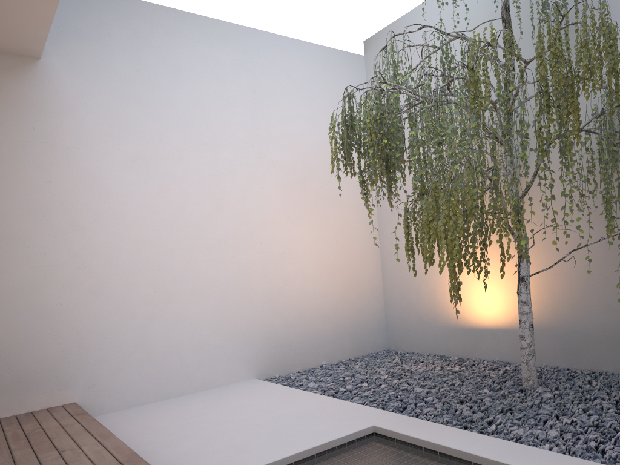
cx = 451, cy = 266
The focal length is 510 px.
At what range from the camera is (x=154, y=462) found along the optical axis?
2.65 m

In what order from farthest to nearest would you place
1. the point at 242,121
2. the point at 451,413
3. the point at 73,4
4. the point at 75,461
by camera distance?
the point at 242,121
the point at 73,4
the point at 451,413
the point at 75,461

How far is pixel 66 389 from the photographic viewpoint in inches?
143

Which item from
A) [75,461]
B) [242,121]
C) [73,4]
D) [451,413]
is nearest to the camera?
[75,461]

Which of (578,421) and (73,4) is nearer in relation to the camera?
(578,421)

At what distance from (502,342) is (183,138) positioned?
3.21 metres

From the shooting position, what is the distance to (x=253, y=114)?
4.66m

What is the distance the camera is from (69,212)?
368 centimetres

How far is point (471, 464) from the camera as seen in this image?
7.72ft

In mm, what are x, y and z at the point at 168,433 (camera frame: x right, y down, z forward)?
(-1744, 1028, 3147)

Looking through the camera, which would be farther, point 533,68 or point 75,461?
point 533,68

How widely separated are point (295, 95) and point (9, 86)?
2.15 meters

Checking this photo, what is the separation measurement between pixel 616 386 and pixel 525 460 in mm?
1319

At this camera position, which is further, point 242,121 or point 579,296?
point 242,121

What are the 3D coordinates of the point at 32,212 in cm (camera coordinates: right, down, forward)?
(-293, -38, 354)

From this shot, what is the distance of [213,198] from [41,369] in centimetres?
173

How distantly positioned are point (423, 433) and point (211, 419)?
1598 mm

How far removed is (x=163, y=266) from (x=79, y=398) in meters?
1.10

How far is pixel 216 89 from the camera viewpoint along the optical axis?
4.44 m

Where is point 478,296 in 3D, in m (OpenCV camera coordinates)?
(0.23, 0.27, 4.58)

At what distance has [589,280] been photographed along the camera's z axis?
3762 mm

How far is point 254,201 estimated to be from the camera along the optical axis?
15.2 feet

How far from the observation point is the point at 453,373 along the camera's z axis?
4152 millimetres
